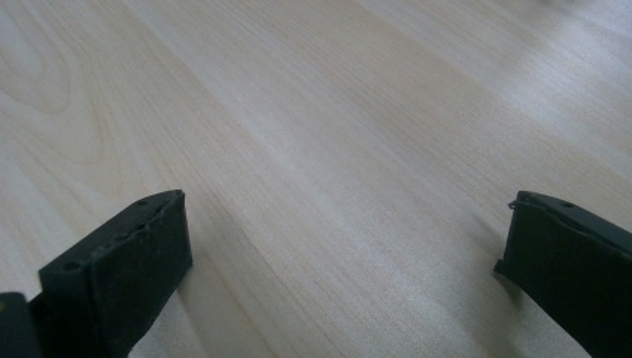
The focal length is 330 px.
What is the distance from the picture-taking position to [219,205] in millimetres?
105

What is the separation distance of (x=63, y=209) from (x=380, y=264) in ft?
0.34

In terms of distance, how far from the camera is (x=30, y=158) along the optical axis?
0.372 feet

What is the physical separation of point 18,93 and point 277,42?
105 millimetres

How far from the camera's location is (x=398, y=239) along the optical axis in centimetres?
10.0

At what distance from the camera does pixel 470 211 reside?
0.10 metres

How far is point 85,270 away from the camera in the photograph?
51mm

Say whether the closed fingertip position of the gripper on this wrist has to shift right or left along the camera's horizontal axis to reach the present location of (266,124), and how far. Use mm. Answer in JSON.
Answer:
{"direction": "left", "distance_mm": 27}

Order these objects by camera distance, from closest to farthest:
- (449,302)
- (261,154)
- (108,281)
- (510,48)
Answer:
1. (108,281)
2. (449,302)
3. (261,154)
4. (510,48)

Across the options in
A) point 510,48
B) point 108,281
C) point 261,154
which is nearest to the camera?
point 108,281

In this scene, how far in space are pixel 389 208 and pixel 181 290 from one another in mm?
68

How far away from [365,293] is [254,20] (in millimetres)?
125

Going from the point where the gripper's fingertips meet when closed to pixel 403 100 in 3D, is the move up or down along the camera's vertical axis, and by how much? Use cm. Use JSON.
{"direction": "up", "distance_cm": 3.7}

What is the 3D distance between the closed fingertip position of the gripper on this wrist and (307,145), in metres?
0.02

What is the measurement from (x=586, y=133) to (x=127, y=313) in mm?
153

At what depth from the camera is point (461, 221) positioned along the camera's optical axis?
10.3 centimetres

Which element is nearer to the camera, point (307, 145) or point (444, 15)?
point (307, 145)

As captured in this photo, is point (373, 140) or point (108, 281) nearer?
point (108, 281)

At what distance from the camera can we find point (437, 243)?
100 millimetres

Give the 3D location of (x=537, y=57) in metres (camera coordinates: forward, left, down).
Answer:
(0.136, -0.094, -0.051)

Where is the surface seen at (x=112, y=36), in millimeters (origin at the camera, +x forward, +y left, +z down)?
(141, 89, -63)

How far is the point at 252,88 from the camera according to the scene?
128 mm

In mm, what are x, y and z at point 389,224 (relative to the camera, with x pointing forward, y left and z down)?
(103, -24, 14)

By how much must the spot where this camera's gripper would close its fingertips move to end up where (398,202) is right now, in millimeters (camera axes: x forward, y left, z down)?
(-6, -18, 1)

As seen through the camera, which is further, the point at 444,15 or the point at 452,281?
the point at 444,15

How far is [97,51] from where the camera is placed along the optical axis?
0.14 m

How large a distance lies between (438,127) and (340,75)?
0.04 meters
